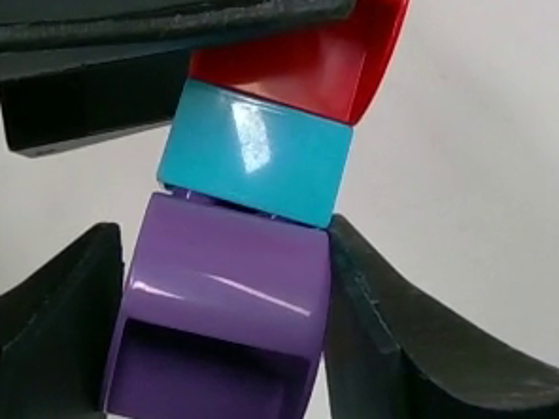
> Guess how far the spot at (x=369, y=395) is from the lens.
about 0.094 m
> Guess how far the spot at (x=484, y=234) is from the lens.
about 0.469 m
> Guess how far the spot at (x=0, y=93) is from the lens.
about 0.180 m
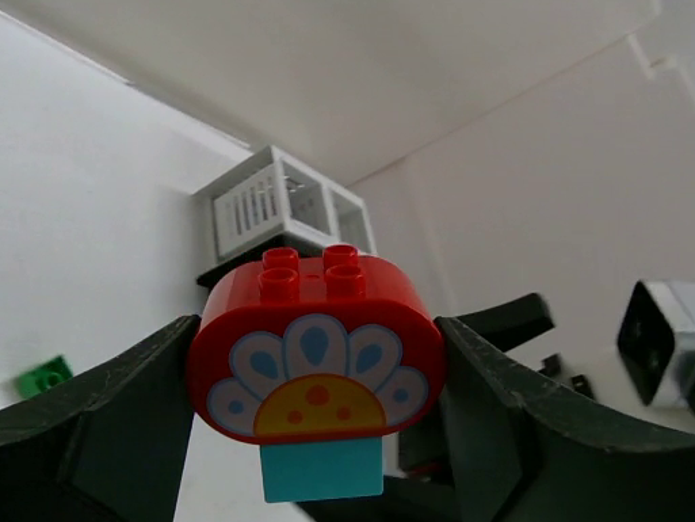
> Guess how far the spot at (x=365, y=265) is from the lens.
about 0.142 m
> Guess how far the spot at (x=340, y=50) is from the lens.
about 0.685 m
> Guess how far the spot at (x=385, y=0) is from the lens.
about 0.626 m
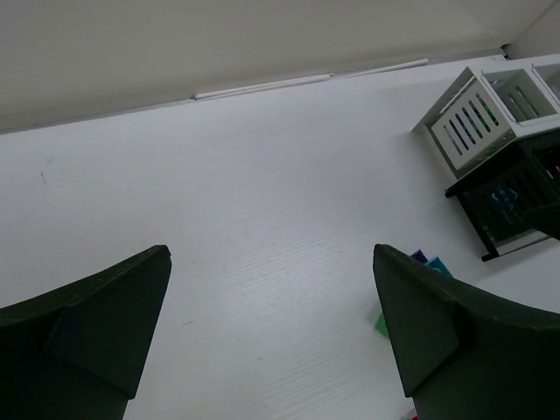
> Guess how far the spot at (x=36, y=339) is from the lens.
about 0.071 m
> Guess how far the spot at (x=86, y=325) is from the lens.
about 0.088 m
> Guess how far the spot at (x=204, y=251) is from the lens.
about 0.383 m
